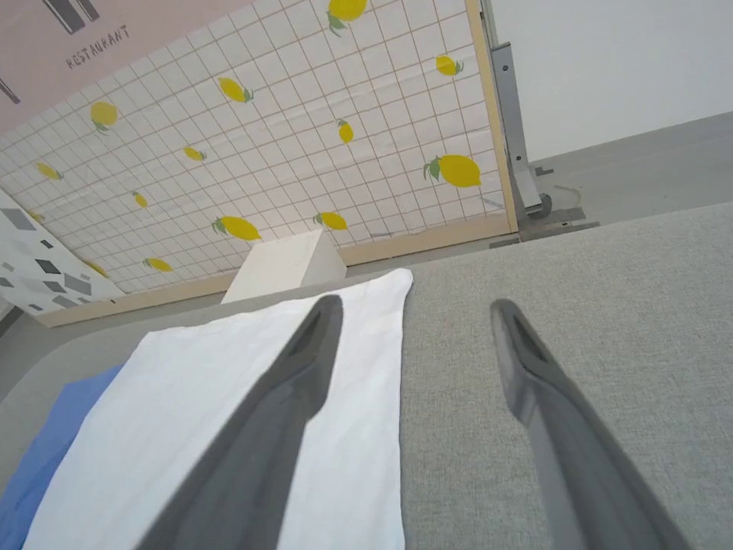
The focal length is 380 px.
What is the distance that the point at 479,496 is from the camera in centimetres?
21.0

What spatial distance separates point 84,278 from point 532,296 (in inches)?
57.77

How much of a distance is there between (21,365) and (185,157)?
3.945ft

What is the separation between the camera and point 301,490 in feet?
0.830

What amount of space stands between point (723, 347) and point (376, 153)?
70.2 cm

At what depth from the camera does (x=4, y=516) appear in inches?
13.58

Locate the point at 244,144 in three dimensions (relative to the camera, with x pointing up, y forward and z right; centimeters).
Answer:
(28.8, 85.3, -26.7)

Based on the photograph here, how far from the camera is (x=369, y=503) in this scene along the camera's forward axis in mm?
231

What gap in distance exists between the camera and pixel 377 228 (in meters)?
0.950

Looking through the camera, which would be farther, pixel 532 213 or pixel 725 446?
pixel 532 213

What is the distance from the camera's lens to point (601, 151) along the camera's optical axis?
90.1 cm

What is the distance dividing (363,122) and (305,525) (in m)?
0.703

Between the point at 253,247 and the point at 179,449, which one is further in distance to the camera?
the point at 253,247

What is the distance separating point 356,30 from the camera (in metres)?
0.650

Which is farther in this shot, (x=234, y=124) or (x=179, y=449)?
(x=234, y=124)

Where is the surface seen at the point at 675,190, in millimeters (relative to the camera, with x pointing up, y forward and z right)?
(190, 766, 691)

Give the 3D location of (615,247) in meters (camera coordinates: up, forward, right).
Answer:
(0.023, 0.296, 0.209)

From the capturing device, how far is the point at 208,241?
109.1cm

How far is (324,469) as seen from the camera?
25.8 centimetres

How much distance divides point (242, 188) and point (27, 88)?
1.595ft

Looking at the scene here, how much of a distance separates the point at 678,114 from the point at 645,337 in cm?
88.9

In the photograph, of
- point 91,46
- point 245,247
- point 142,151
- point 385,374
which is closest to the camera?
point 385,374

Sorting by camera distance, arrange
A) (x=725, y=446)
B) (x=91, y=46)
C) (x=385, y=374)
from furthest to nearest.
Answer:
(x=91, y=46), (x=385, y=374), (x=725, y=446)
